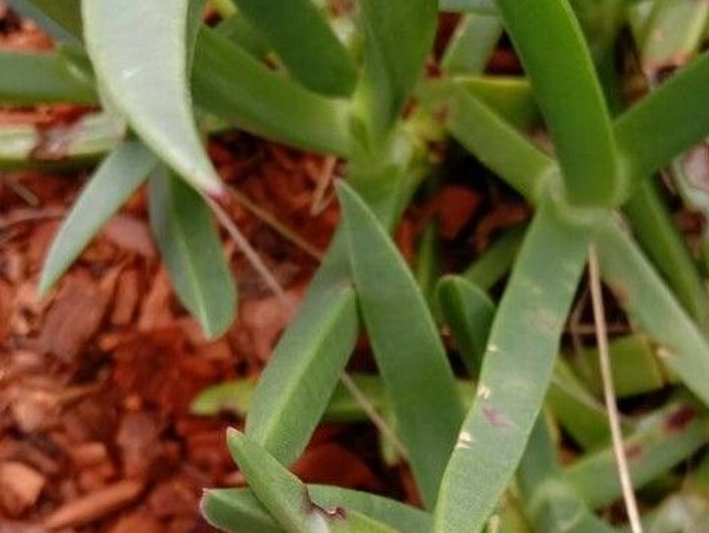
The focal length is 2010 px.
Input: Please tell me the depth of the wood chip located at column 94, row 505 as seen from the camera. I need it in cm.
Output: The wood chip located at column 94, row 505 has a depth from the camera of 41.3 cm.
Input: Need to know how long the wood chip located at column 94, row 505 is before moving on. I need it in cm.
Output: The length of the wood chip located at column 94, row 505 is about 2.2 cm.
Input: If I'm looking through this camera, how far away is the green leaf located at column 507, row 384 in cm?
Output: The green leaf located at column 507, row 384 lies at roughly 30.1 cm from the camera.
